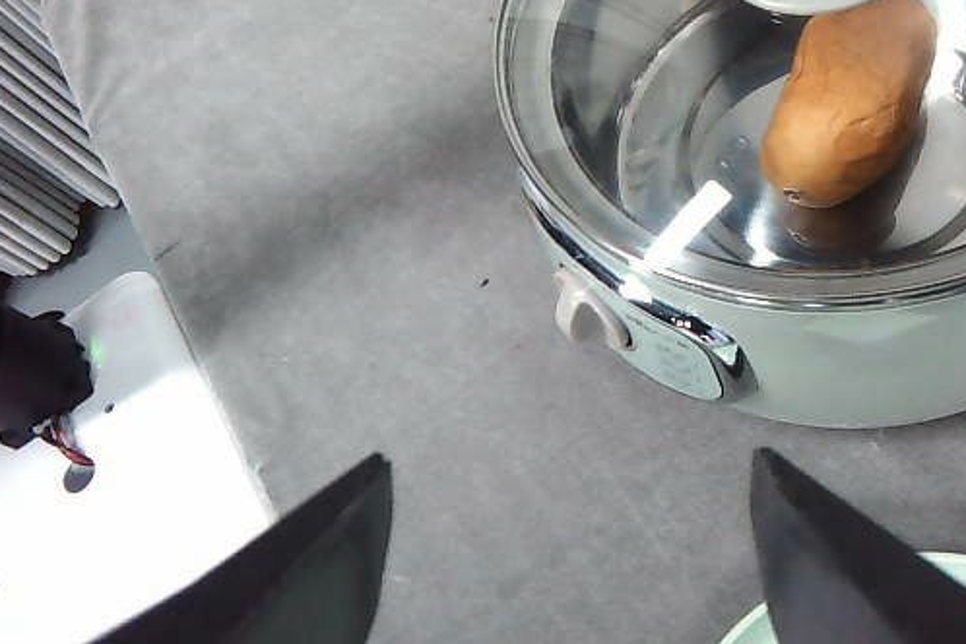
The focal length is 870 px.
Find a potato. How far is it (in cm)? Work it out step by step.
Pixel: (842, 128)
Opposite edges: (789, 74), (919, 121)
Size in pixels = sqrt((919 - 789)^2 + (121 - 74)^2) = 138 px
Actual size: about 5.2 cm
Distance from the camera = focal length * actual size / size in pixels = 870 * 5.2 / 138 = 32.8 cm
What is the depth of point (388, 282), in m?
0.470
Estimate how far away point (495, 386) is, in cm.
42.5
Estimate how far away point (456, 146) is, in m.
0.498
